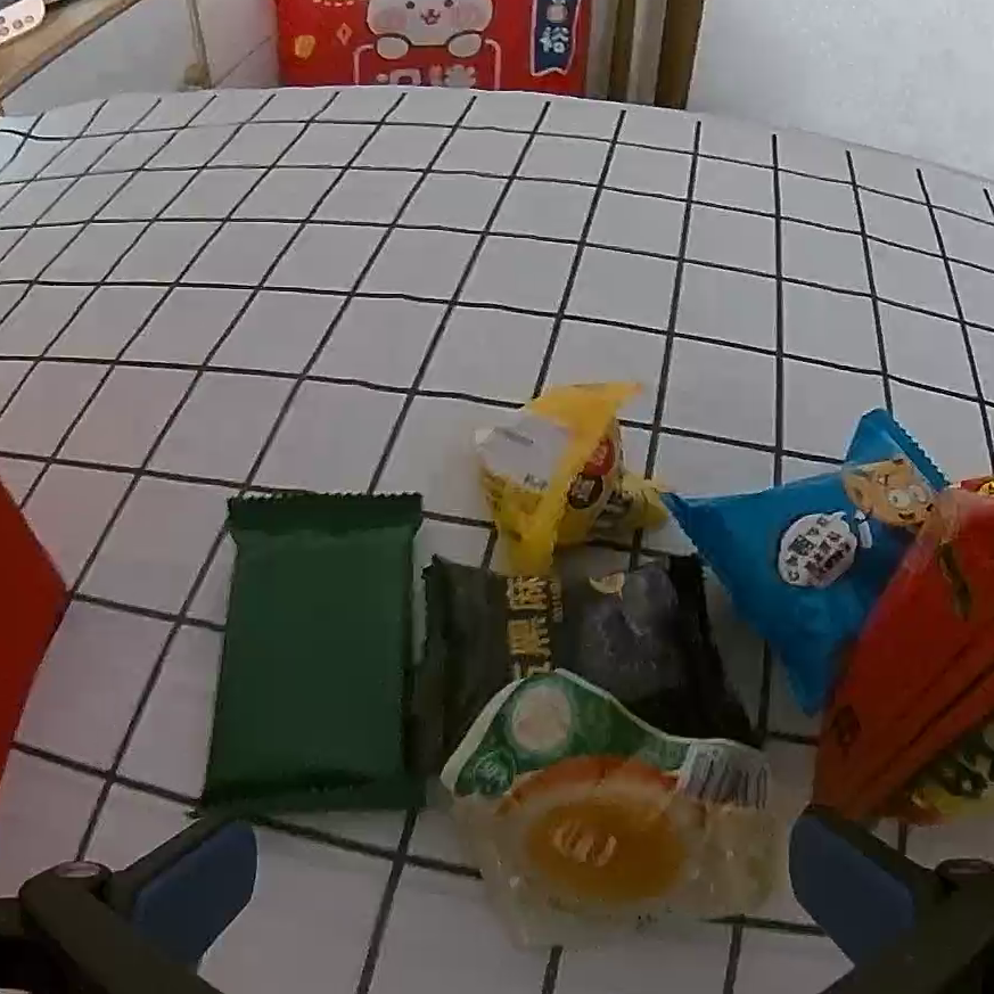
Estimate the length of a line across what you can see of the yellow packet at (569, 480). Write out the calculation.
Actual size: about 3.9 cm
Edges: (550, 389), (582, 540)
Size in pixels = sqrt((582 - 550)^2 + (540 - 389)^2) = 154 px
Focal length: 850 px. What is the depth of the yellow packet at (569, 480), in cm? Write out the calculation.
Depth = focal length * actual size / size in pixels = 850 * 3.9 / 154 = 21.5 cm
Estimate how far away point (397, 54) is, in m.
0.73
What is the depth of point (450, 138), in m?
0.35
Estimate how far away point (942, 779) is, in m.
0.14
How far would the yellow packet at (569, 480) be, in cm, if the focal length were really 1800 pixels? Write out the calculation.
Depth = focal length * actual size / size in pixels = 1800 * 3.9 / 154 = 45.6 cm
